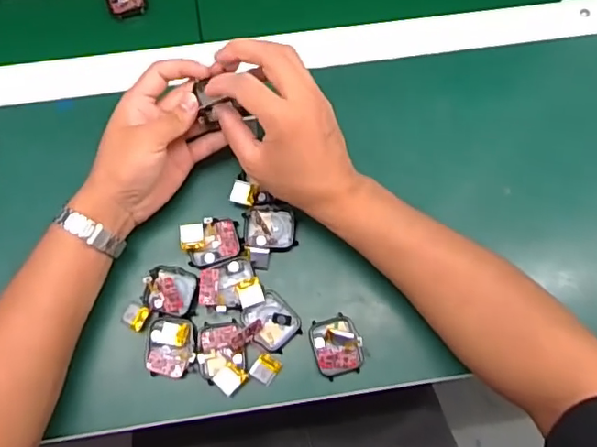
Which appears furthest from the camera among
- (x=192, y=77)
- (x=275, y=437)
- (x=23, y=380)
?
(x=275, y=437)

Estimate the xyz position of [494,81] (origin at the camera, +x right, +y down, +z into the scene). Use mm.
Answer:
(182, -132, 516)

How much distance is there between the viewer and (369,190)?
0.43 meters

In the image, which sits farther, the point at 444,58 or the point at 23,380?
the point at 444,58

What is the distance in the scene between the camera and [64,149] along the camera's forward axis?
20.67 inches

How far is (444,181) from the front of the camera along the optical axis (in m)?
0.51

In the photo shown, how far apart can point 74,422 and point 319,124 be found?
0.30m

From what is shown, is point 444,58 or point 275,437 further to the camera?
point 275,437

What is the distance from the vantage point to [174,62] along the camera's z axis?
0.43 m

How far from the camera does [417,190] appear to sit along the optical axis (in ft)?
1.66

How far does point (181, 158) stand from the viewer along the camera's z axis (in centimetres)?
46.7

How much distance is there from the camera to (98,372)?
444 mm

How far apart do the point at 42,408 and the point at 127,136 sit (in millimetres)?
209

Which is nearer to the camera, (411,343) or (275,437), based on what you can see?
(411,343)

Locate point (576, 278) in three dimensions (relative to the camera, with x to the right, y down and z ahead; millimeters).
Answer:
(237, 46, 474)

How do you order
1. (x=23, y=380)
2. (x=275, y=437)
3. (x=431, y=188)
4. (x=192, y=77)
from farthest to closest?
(x=275, y=437) > (x=431, y=188) > (x=192, y=77) > (x=23, y=380)

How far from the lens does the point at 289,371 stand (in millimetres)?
447

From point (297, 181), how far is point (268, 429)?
318mm

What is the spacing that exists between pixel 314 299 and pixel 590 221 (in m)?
0.25

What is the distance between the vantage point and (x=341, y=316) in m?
0.46

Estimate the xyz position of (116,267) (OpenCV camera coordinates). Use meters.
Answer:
(-0.150, 0.036, 0.460)

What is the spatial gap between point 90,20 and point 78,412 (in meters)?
0.36
